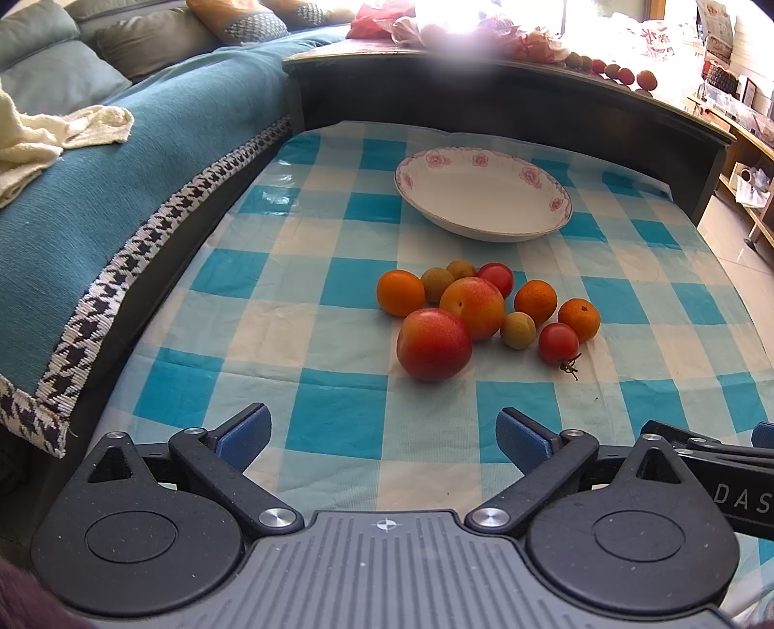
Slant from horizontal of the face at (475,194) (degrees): 3
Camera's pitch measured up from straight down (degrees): 41
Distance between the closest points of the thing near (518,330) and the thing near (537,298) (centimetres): 1.0
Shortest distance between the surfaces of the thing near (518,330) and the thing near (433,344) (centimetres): 3.6
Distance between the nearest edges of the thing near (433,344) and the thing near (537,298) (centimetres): 6.0
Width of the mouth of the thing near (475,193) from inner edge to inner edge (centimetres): 17.9
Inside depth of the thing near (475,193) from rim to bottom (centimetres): 2.8
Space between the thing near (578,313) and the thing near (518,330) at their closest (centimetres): 2.6
